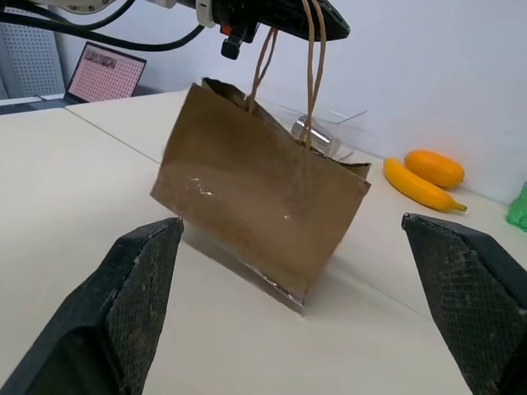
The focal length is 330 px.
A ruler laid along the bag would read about 182 mm.
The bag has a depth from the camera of 294 mm.
